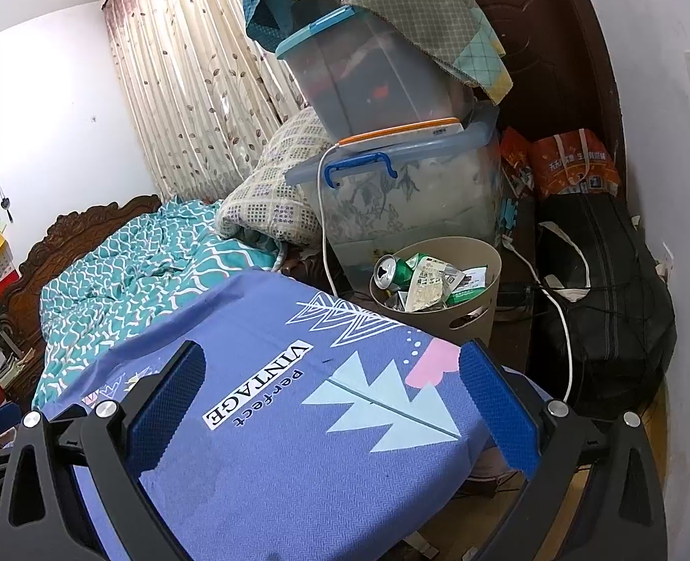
nearer the camera, the surface at [565, 244] or the surface at [391, 428]: surface at [391, 428]
depth excess of the surface at [141, 223] over the surface at [256, 441] (centimeters): 163
the surface at [139, 286] camera distance (centimeters): 109
